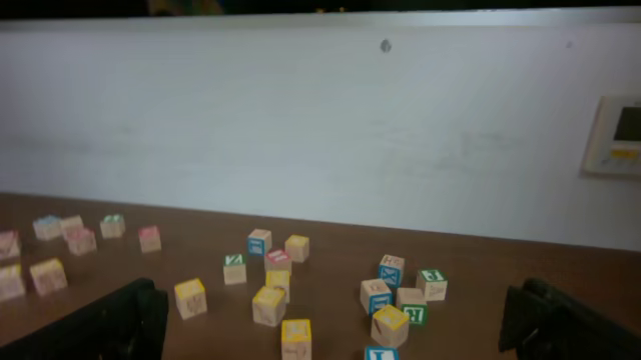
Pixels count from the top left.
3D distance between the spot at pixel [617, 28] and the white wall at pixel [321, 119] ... 19.0 inches
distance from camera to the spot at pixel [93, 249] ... 21.9 inches
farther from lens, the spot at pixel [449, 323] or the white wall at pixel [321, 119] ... The white wall at pixel [321, 119]
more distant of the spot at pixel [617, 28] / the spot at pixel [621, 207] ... The spot at pixel [621, 207]
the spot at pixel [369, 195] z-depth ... 25.5 inches
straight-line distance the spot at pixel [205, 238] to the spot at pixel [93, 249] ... 7.3 inches
